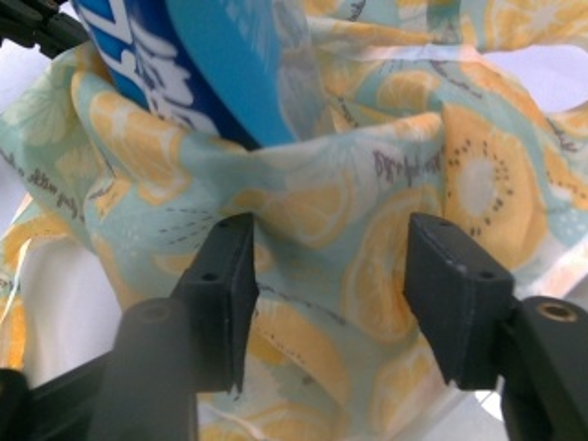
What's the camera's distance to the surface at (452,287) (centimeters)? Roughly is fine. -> around 8 cm
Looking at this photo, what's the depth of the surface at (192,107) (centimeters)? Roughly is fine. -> around 9 cm
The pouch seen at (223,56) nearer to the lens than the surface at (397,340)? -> yes
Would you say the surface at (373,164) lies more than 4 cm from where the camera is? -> yes
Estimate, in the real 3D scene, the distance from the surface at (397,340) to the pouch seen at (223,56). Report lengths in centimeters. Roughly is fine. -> around 10 cm
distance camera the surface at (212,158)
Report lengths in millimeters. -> around 96 mm
